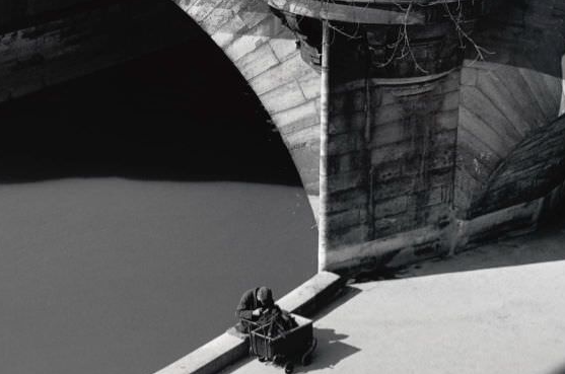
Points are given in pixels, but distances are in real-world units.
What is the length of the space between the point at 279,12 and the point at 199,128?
7.42 metres

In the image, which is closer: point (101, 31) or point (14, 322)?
point (14, 322)

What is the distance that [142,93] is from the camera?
73.7 ft

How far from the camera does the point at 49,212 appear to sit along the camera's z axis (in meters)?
17.0

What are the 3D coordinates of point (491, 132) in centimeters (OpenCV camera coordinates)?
(264, -69, 1406)

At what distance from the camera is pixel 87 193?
17.6 meters

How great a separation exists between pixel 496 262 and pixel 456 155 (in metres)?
1.49

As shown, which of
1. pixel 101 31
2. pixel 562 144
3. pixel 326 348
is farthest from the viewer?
pixel 101 31

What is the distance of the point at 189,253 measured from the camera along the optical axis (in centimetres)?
1538

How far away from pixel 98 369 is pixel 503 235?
592cm

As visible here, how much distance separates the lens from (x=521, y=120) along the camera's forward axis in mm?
13694

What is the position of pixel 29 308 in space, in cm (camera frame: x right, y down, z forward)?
(-322, 155, 1414)

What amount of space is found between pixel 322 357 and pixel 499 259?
343 centimetres

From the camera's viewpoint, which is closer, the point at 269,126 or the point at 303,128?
the point at 303,128

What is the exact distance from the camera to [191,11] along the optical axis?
1463 cm

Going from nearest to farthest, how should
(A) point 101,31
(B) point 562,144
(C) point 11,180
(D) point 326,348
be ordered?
(D) point 326,348, (B) point 562,144, (C) point 11,180, (A) point 101,31

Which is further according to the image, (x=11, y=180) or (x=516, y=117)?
(x=11, y=180)

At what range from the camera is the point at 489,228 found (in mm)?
15088

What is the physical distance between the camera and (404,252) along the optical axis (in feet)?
47.7

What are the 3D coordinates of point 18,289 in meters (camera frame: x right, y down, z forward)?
(-3.47, 1.35, 14.64)

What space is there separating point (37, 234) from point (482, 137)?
21.6ft

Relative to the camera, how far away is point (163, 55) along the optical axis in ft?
82.9

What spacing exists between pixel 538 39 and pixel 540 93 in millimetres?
659
